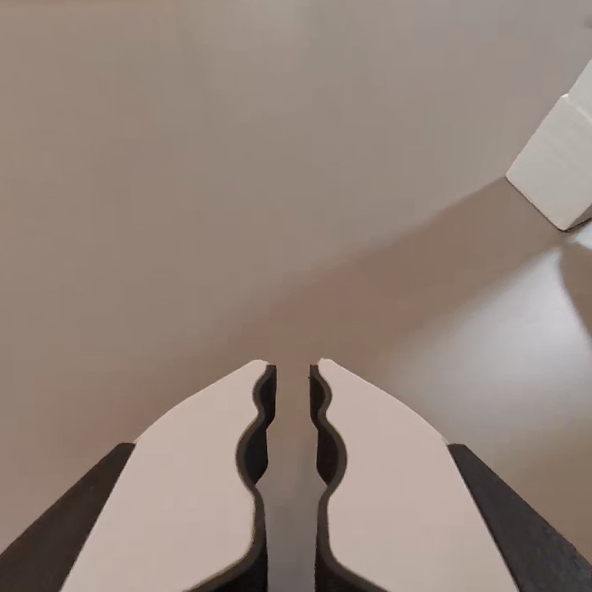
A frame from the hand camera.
**Find the distance between point <410, 178> and the camera. (Unit: m) Reply in plain English.**
Approximately 0.281 metres.

**Distance of point <243, 255> relative to point <381, 341>? (Unit: m) Reply in plain English.**
I get 0.073 metres.

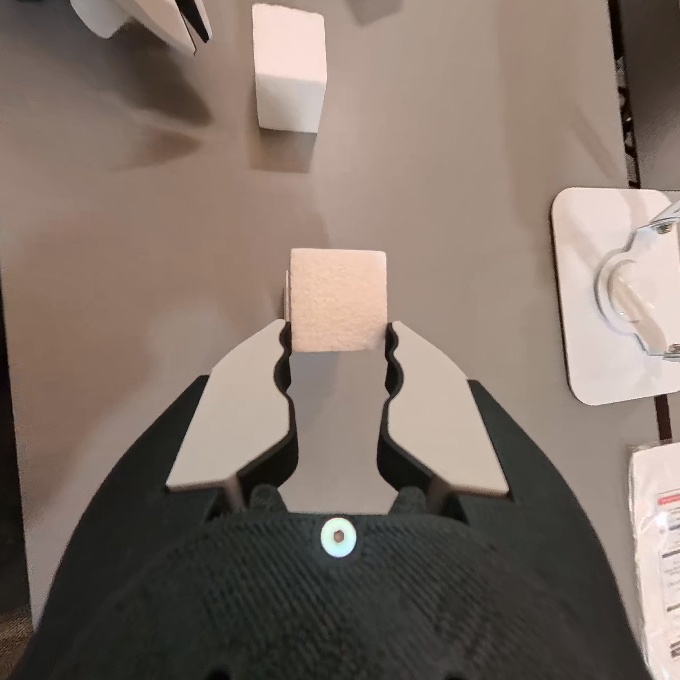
**Find the distance between point <403, 302> and the camera. (Unit: m) Reply in plain English.**
Approximately 0.259 metres.

**Distance of point <513, 356> relative to point <446, 394>? (Unit: m) Reply in plain English.**
I get 0.237 metres.

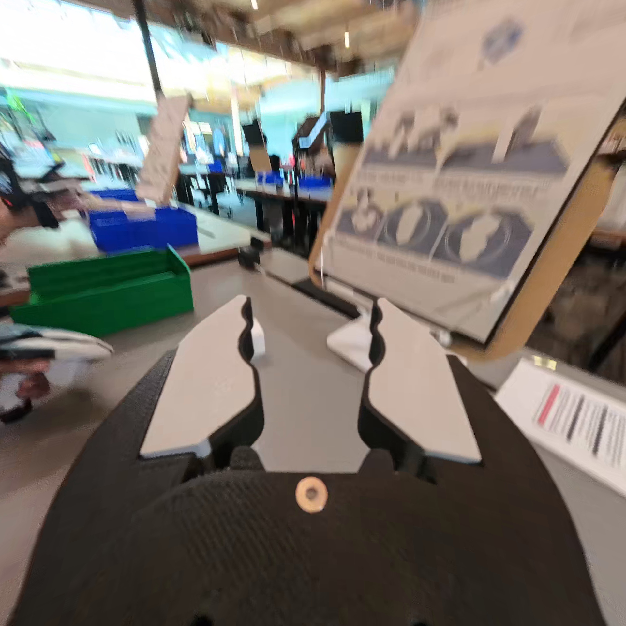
**Find the distance between point <525, 447> and the camera. (Unit: m) Reply in plain English.**
Approximately 0.064 metres.

**Distance of point <525, 447> relative to point <362, 469>? (Unit: m) Reply in plain English.**
I get 0.040 metres.

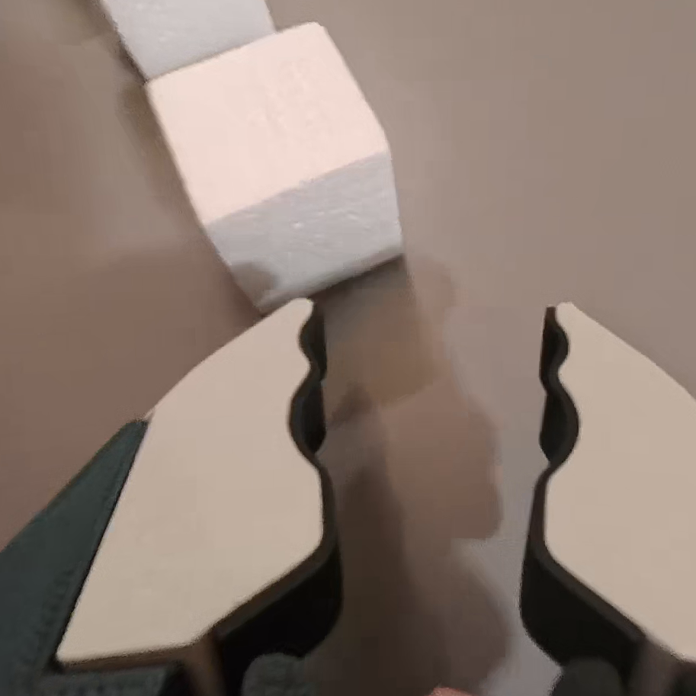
**Find the distance between point <633, 285> and the camera. (Unit: m) Reply in plain English.**
Approximately 0.175 metres.

**Distance of point <667, 466> relative to point <114, 625>? (Unit: m) Reply in plain English.**
I get 0.071 metres.

